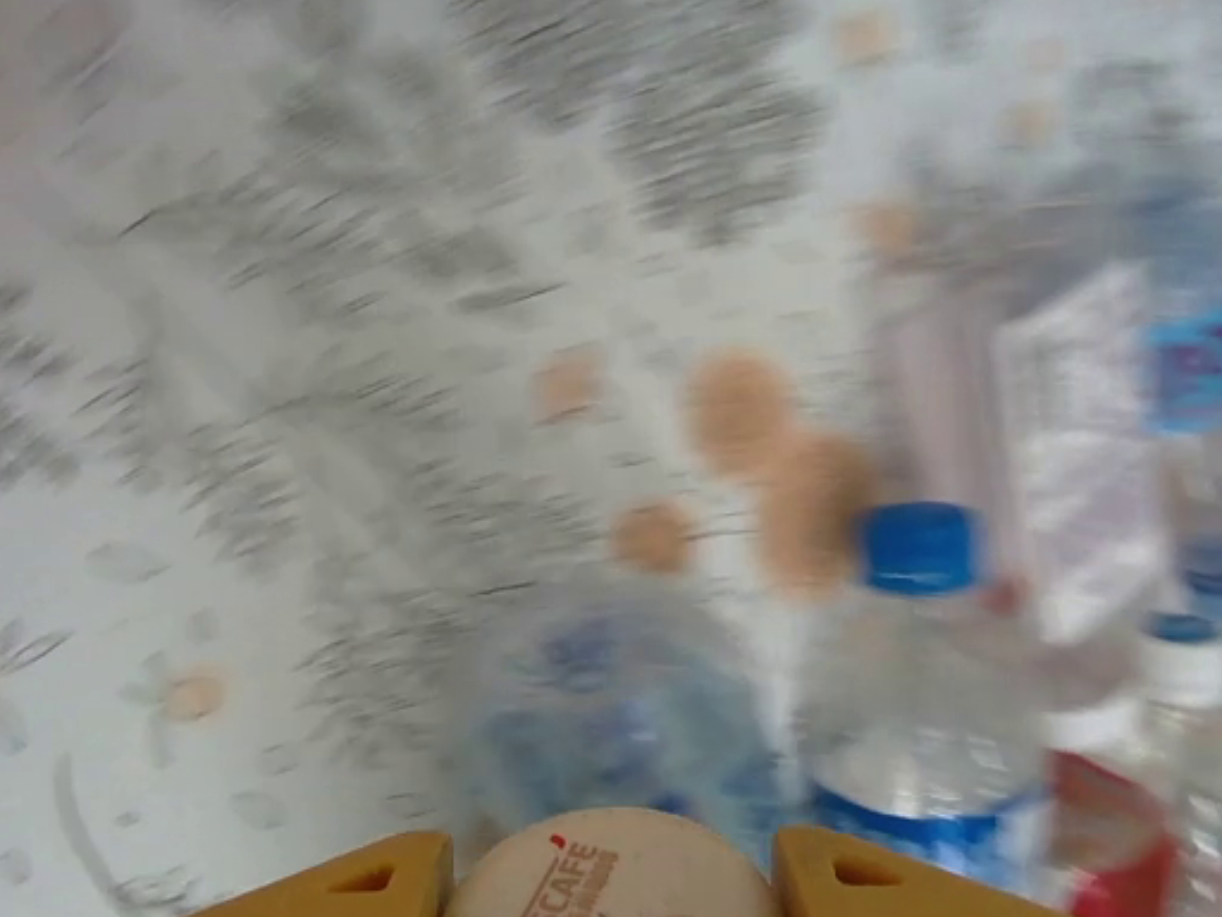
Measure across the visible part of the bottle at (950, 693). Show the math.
Physical size ≈ 5.6 cm
Edges: (824, 674), (1031, 706)
Apparent size = √((1031 − 824)² + (706 − 674)²) = 209 px
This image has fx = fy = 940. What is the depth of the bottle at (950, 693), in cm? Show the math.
Depth = focal length × physical size ÷ apparent size = 940 × 5.6 ÷ 209 = 25.2 cm
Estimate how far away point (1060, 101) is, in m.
0.274
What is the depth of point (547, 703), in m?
0.223
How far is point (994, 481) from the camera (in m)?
0.237
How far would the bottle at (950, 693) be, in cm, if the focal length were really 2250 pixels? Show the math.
Depth = focal length × physical size ÷ apparent size = 2250 × 5.6 ÷ 209 = 60.3 cm
